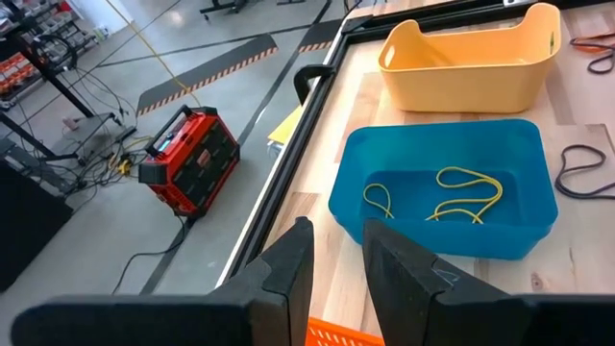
To retreat from the yellow basket at [471, 71], should a gripper at the image's centre head right or left in the picture? left
Panning which way, right or left, would be a mistake if you want the yellow basket at [471, 71] centred in the shot? left
